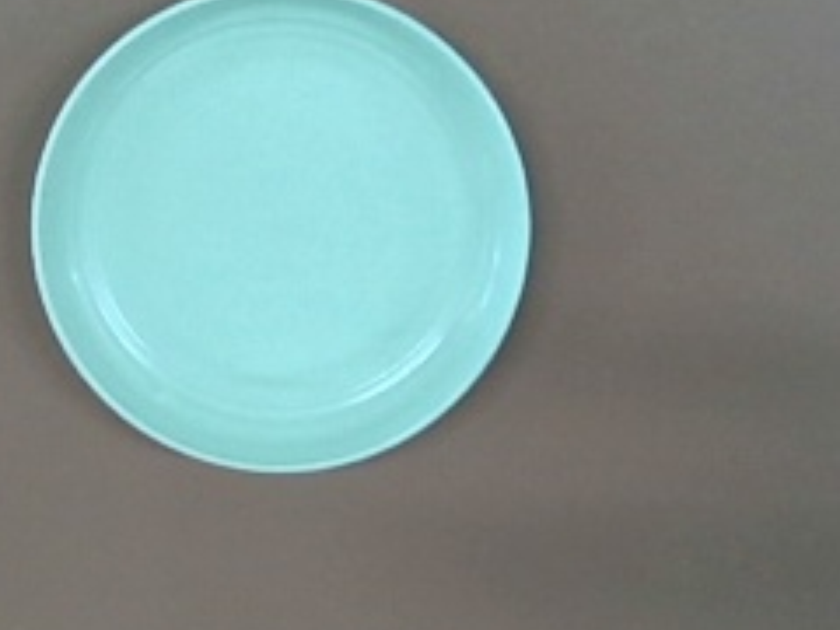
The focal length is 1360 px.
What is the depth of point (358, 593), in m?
0.608
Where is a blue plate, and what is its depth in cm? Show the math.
Pixel: (281, 187)
Opposite edges: (33, 227), (526, 227)
Size in the image = 526 - 33 = 493 px
Physical size ≈ 19.7 cm
Depth = focal length · physical size / size in the image = 1360 · 19.7 / 493 = 54.3 cm
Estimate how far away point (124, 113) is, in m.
0.543
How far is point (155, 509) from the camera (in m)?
0.598
